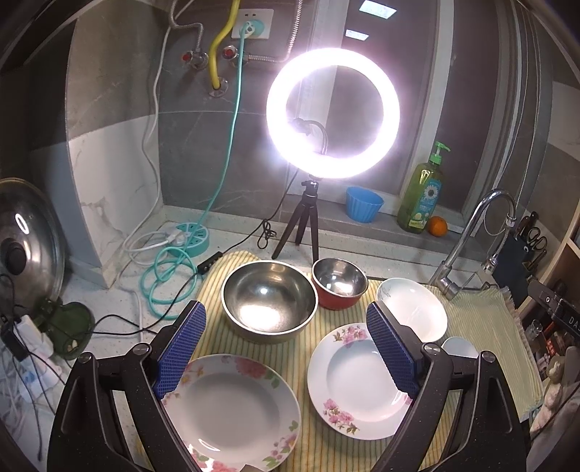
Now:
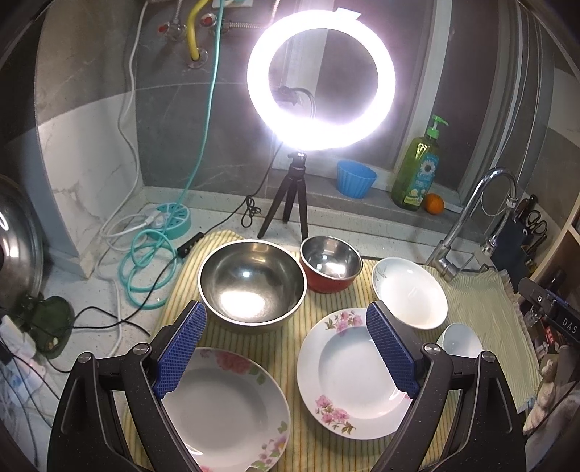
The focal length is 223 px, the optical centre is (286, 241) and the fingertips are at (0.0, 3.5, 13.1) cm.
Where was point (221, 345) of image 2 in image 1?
[239, 352]
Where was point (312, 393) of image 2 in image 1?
[321, 397]
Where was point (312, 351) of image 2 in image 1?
[321, 360]
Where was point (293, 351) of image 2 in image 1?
[304, 360]
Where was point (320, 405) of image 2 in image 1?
[328, 408]
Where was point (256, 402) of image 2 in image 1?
[269, 404]
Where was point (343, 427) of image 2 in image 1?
[347, 428]
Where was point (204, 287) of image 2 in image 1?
[227, 302]
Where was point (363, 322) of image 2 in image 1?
[367, 333]
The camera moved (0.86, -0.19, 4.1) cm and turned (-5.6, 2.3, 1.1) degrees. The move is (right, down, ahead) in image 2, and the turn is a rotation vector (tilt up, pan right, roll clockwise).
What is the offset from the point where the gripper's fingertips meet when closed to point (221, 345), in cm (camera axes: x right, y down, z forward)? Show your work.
Same point in image 1: (239, 352)
Lens distortion: too large to triangulate
Estimated depth ≈ 27.8 cm
Right of the camera ≈ -9.0 cm
Down from the camera ≈ 14.5 cm
Offset = (right, down, depth) - fingertips = (-9.0, 14.5, 27.8) - (0.0, 3.5, 13.1) = (-9.0, 11.0, 14.7) cm
Would the fingertips close on that exact spot? no
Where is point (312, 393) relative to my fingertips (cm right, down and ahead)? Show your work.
Same point in image 1: (321, 397)
Lens distortion: too large to triangulate
Estimated depth ≈ 22.4 cm
Right of the camera ≈ 3.2 cm
Down from the camera ≈ 18.4 cm
Offset = (right, down, depth) - fingertips = (3.2, 18.4, 22.4) - (0.0, 3.5, 13.1) = (3.2, 14.9, 9.3) cm
Would the fingertips close on that exact spot? no
